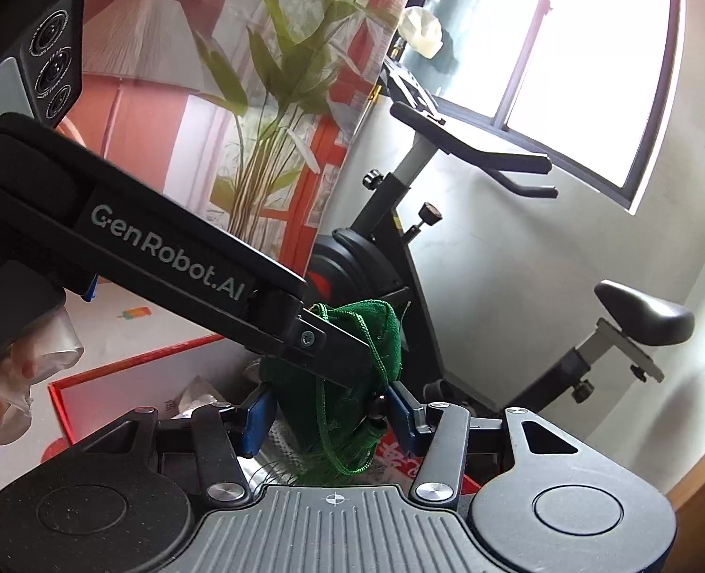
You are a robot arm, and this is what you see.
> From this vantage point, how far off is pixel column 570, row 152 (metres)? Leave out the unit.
0.931
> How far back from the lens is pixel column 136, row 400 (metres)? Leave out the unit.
0.236
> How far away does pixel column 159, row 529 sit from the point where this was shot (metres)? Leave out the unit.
0.040
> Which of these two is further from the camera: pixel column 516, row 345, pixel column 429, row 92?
pixel column 429, row 92
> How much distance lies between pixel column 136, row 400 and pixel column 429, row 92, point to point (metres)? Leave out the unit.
1.338
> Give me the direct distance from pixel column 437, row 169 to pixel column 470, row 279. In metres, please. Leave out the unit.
0.353
